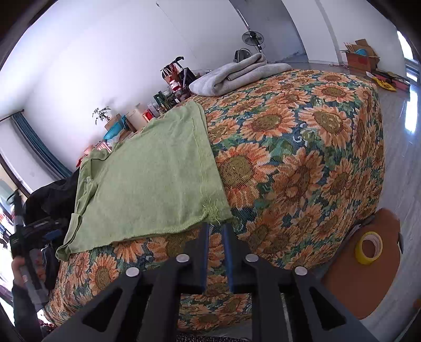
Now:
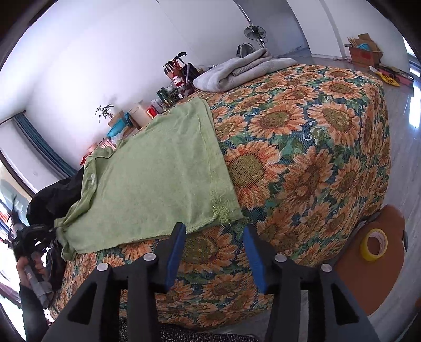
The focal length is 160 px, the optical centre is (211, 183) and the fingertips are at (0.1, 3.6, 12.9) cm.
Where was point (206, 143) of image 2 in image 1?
[199, 145]
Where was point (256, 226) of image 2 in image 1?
[245, 226]
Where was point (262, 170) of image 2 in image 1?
[251, 170]
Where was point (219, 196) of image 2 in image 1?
[209, 196]
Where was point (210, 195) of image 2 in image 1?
[200, 195]
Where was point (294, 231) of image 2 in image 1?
[285, 233]
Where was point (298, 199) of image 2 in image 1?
[288, 200]
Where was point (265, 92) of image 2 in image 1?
[258, 96]
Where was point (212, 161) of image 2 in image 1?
[204, 163]
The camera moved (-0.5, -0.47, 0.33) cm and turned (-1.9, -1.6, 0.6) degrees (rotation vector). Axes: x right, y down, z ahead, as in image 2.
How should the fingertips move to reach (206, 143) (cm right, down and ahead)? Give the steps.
In image 1: (199, 145)
Lens distortion: small
Without the rotation = (199, 145) rotated by (1.9, 1.6, -0.6) degrees = (203, 140)
Shift in x = 203 − 206 = -3 px, too small to triangulate
Estimated depth ≈ 21.7 cm
Right of the camera = (x − centre x) × depth / focal length = (206 − 211) × 21.7 / 160 = -0.7 cm
Down from the camera = (y − centre y) × depth / focal length = (143 − 183) × 21.7 / 160 = -5.4 cm
From the fingertips = (right, down, depth) − fingertips = (-0.7, -5.4, 21.7) − (0.1, 3.6, 12.9) = (-0.8, -9.0, 8.8) cm
If I closed now, would that point be between the fingertips? no
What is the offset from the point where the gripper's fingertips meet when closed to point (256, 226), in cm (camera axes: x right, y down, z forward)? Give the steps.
In image 1: (245, 226)
Lens distortion: small
Without the rotation = (245, 226) rotated by (1.9, 1.6, -0.6) degrees = (250, 220)
Shift in x = 250 − 256 = -6 px, too small to triangulate
Estimated depth ≈ 14.1 cm
Right of the camera ≈ 4.1 cm
Down from the camera ≈ 4.0 cm
From the fingertips = (right, down, depth) − fingertips = (4.1, 4.0, 14.1) − (0.1, 3.6, 12.9) = (4.0, 0.4, 1.2) cm
If I closed now, would that point be between the fingertips? maybe
